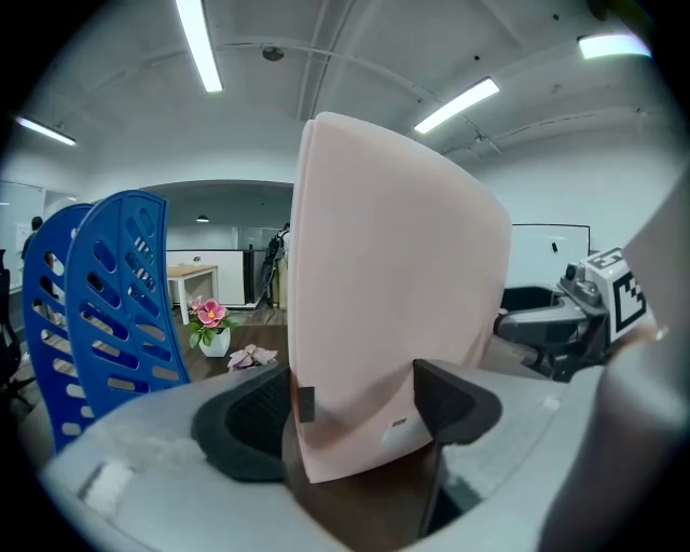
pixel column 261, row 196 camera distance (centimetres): 493
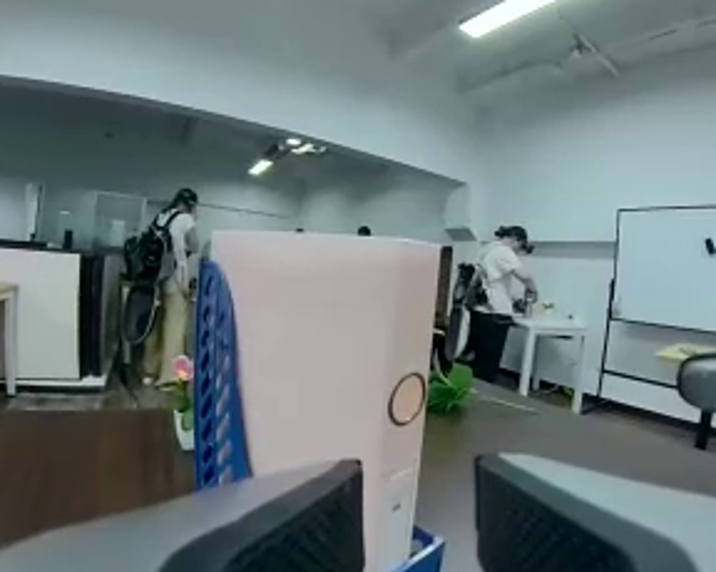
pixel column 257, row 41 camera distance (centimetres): 272
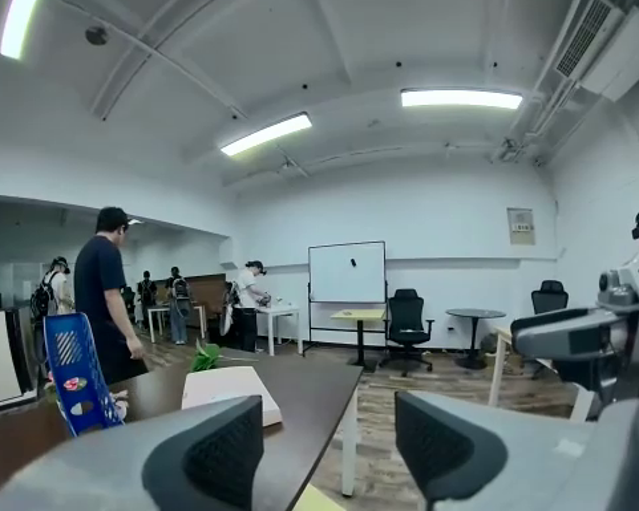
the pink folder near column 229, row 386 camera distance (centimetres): 48
